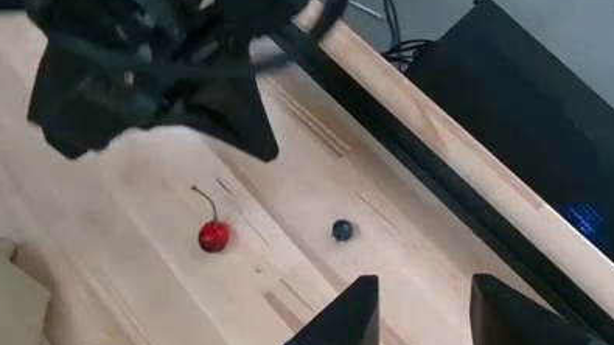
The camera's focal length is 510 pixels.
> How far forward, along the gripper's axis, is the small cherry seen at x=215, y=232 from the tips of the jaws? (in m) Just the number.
0.250
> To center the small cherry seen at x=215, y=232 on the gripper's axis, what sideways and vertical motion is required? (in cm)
left 13.6 / down 9.2
